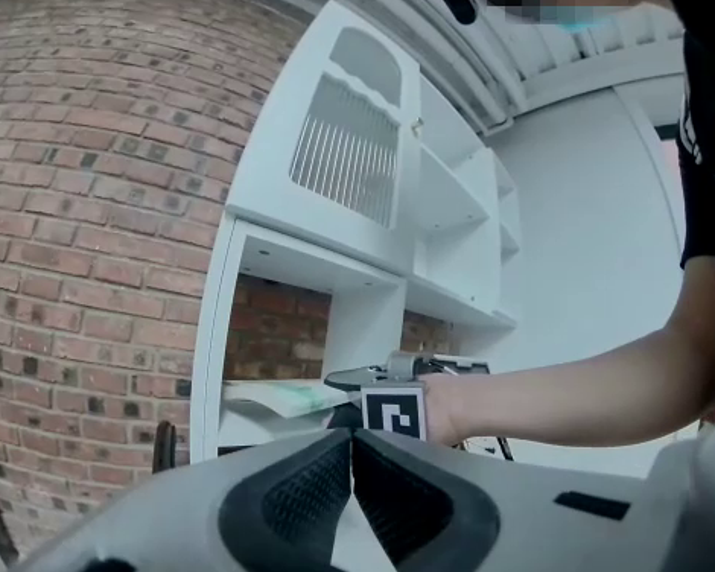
Q1. Is the point at column 306, row 298 at a shallower depth than the point at column 361, row 318? True or false?
A1. false

Q2. Is the point at column 154, row 266 at a shallower depth than the point at column 219, row 210? True or false?
A2. true

Q3. Is the point at column 455, row 242 at a shallower depth than the point at column 528, row 181? True or false?
A3. true

Q4. How far into the scene is the point at column 388, row 184, counting from the camera? Tell me briefly.
A4. 389 millimetres.

Q5. Find the real distance, not the image one, between the point at column 455, row 242 and the point at column 306, row 298. Tell me briefly.
A5. About 540 millimetres apart.

